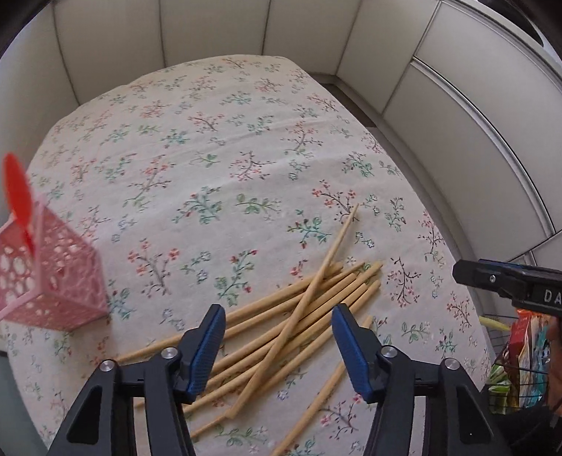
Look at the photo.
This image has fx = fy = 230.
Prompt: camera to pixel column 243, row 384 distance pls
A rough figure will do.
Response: Approximately 0.15 m.

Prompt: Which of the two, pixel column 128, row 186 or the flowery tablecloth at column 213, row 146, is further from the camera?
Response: The flowery tablecloth at column 213, row 146.

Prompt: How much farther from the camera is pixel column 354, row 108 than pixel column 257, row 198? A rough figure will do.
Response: Approximately 0.72 m.

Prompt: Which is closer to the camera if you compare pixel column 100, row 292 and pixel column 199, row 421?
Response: Pixel column 199, row 421.

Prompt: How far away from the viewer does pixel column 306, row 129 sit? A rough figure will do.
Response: Approximately 0.31 m.

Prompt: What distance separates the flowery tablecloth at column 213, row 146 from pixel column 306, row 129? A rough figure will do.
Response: Approximately 0.13 m.

